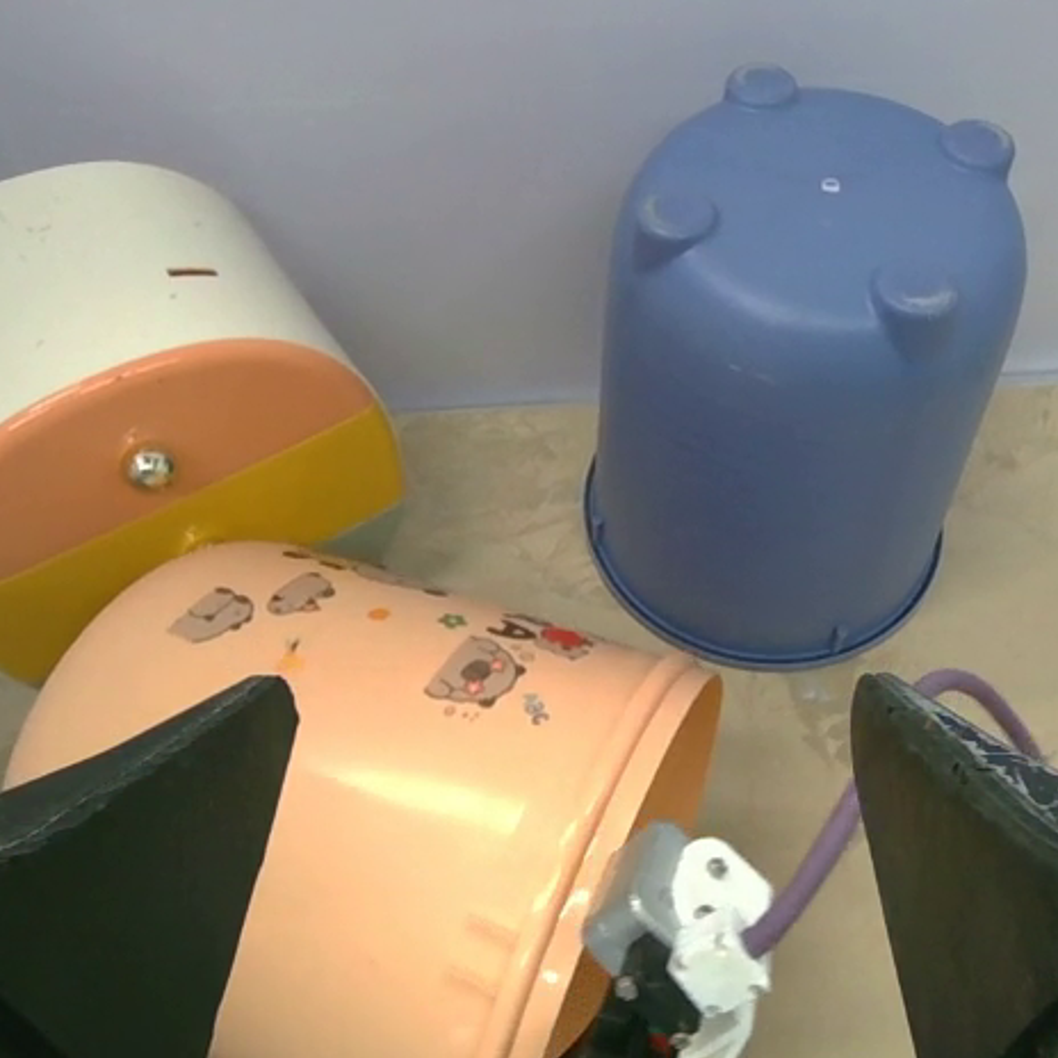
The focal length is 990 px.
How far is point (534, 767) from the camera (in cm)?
33.0
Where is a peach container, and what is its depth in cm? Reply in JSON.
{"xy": [393, 897], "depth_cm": 32.2}
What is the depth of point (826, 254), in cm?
42.8
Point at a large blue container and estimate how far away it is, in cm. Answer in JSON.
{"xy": [822, 247], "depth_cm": 43.1}
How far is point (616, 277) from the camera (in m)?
0.479
